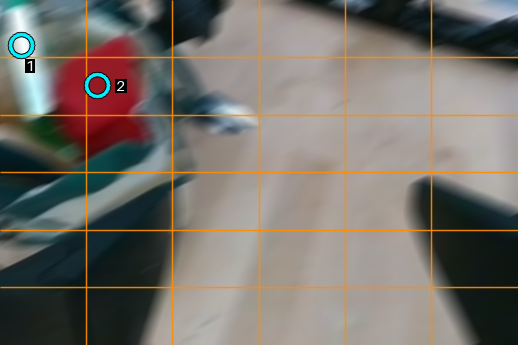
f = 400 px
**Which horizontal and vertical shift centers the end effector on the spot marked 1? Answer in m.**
0.163 m to the left, 0.015 m up

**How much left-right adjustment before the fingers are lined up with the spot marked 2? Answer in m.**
0.116 m to the left

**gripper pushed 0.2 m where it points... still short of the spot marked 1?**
nope

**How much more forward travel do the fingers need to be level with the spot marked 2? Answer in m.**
0.165 m

